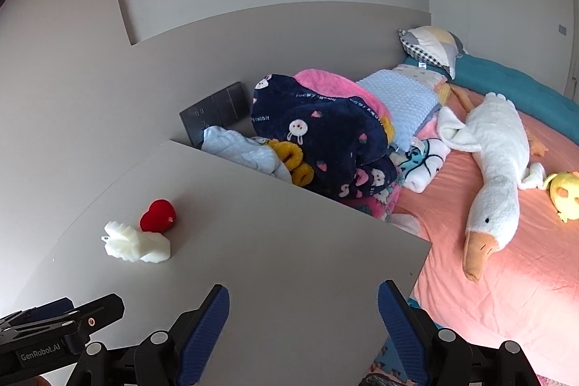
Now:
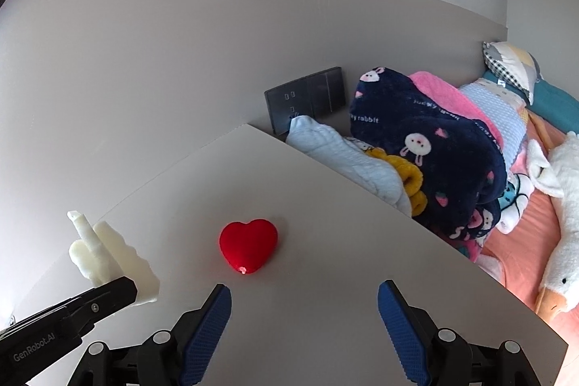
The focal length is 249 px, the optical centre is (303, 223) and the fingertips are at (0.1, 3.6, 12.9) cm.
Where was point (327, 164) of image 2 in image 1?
[226, 157]
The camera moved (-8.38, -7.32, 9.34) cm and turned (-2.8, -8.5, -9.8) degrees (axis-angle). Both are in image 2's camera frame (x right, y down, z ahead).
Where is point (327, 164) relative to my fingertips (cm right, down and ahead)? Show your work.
Same point in image 1: (226, 157)
Lens distortion: too large to triangulate
Estimated depth ≈ 35.0 cm
Right of the camera ≈ 3.5 cm
Down from the camera ≈ -8.5 cm
Offset = (right, down, depth) − fingertips = (3.5, -8.5, 35.0) − (0.1, 3.6, 12.9) = (3.4, -12.1, 22.1) cm
Between the fingers? no
